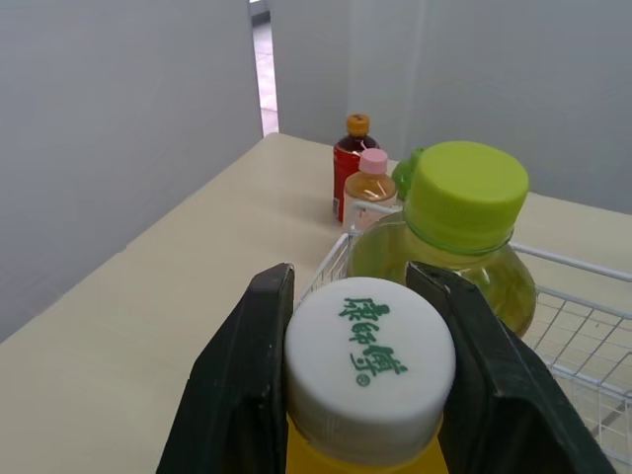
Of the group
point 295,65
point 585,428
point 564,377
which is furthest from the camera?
point 295,65

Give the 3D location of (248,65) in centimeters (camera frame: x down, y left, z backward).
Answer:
(-35.7, 14.8, -80.2)

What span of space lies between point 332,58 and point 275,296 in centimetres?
79.5

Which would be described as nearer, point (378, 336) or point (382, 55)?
point (378, 336)

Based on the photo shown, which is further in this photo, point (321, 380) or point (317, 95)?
point (317, 95)

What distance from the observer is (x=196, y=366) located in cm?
6.3

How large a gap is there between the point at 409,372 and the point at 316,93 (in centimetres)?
84.0

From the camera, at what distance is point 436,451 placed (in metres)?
0.074

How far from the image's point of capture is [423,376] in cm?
6.5

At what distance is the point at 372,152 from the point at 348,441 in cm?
39.4

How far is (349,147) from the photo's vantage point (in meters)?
0.484

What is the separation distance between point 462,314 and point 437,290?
1.0 centimetres

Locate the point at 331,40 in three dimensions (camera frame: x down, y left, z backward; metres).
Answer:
(-0.388, -0.023, -0.761)

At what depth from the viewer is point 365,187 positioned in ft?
1.404

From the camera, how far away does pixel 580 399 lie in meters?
0.364

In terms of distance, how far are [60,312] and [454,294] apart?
0.521 m

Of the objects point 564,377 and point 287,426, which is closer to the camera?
point 287,426

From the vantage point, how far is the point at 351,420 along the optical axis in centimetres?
6.1

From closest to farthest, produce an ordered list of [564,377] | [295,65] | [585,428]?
[585,428] < [564,377] < [295,65]

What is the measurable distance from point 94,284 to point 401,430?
1.760ft

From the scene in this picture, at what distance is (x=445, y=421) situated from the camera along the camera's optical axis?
0.072 meters

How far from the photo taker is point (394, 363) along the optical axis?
0.218ft

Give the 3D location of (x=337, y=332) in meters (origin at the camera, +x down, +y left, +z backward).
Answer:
(0.017, -0.003, -0.071)
